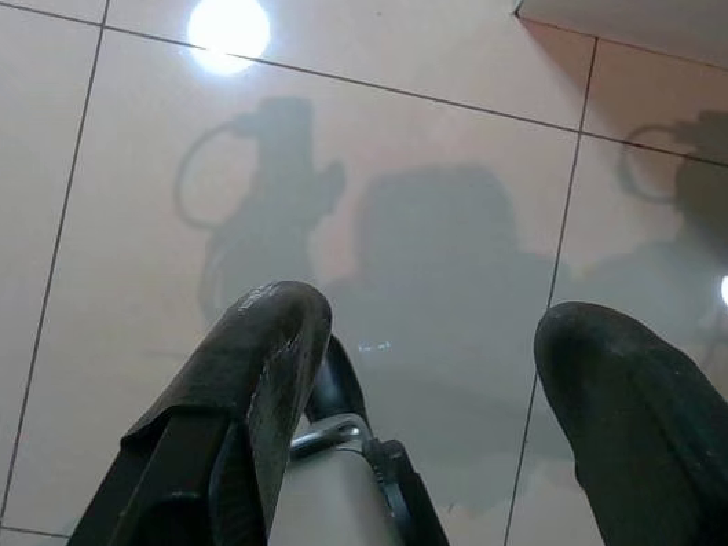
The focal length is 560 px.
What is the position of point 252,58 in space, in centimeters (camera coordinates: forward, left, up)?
(63.1, 12.6, 24.2)

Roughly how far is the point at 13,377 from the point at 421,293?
18.59 inches

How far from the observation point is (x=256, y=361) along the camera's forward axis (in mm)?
72

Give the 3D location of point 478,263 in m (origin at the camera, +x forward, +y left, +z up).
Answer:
(0.662, -0.137, 0.011)

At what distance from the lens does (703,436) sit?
6.0 cm

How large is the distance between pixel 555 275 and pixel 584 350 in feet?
2.02

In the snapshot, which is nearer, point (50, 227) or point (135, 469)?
point (135, 469)

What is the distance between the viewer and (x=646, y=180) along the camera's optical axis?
0.67 meters

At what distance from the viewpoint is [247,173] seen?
0.64 m

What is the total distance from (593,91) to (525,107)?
90 mm

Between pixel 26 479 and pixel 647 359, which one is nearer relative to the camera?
pixel 647 359

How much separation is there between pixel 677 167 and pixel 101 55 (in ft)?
2.27

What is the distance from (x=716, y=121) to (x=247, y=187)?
1.917ft

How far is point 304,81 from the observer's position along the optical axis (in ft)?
2.09

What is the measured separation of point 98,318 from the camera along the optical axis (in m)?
0.64

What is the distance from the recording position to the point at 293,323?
0.283ft

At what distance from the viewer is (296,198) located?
645 millimetres

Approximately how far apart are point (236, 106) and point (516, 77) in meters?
0.33

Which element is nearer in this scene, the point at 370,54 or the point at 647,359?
the point at 647,359

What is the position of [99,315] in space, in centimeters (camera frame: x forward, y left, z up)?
(63.5, 29.9, -4.9)

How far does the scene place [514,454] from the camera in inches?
26.44
